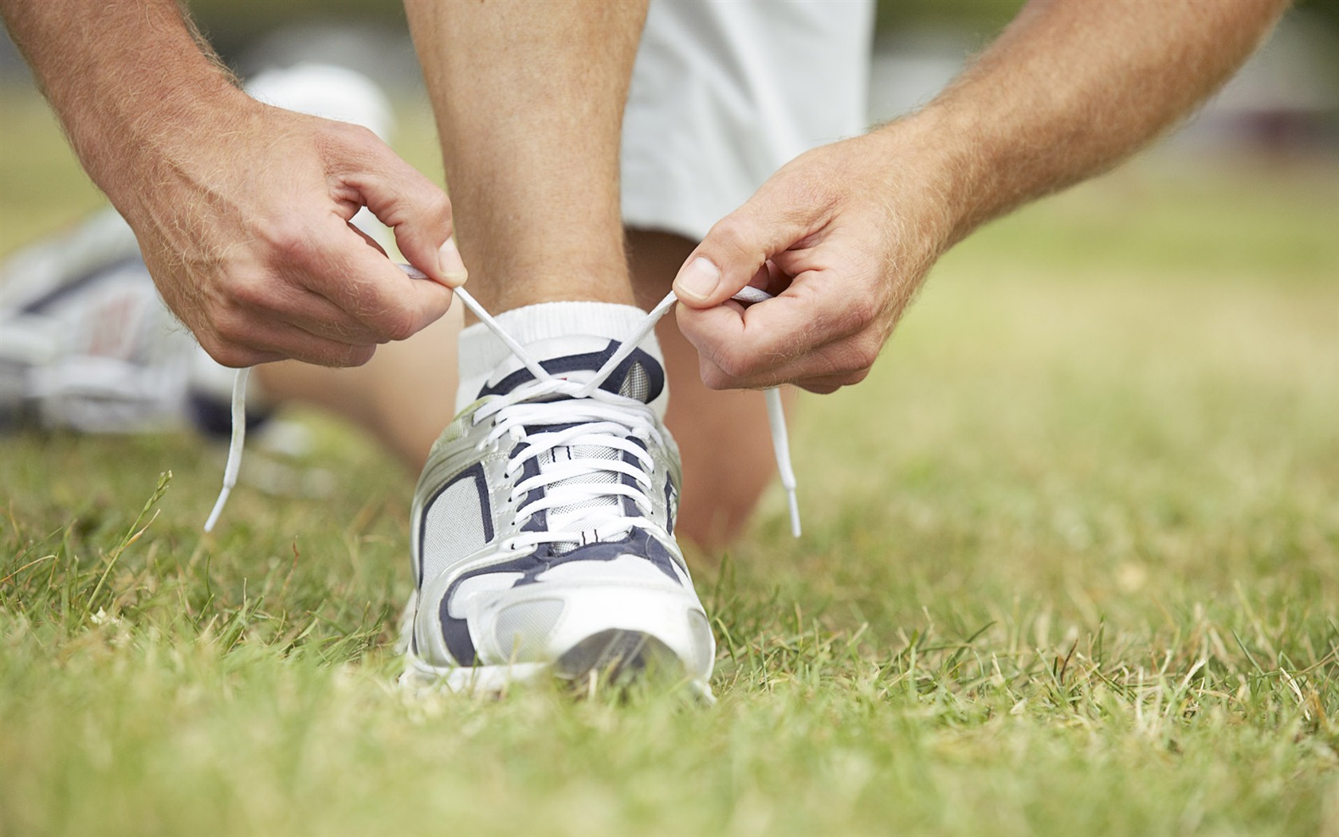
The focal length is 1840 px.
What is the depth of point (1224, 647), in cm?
76.2
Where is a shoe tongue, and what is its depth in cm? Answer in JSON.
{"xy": [579, 371], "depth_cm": 69.8}
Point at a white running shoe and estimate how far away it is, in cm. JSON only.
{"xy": [555, 528], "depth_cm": 66.4}
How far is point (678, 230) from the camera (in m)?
0.957
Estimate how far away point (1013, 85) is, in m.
0.770
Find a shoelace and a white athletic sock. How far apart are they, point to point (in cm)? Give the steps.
Shoelace: pixel (583, 405), depth ≈ 69.3 cm
White athletic sock: pixel (543, 330), depth ≈ 70.1 cm
Difference across the image ≈ 3.2 cm
Depth difference = 70.1 - 69.3 = 0.8 cm
Distance = √(difference across the image² + depth difference²) = √(3.2² + 0.8²) = 3.3 cm
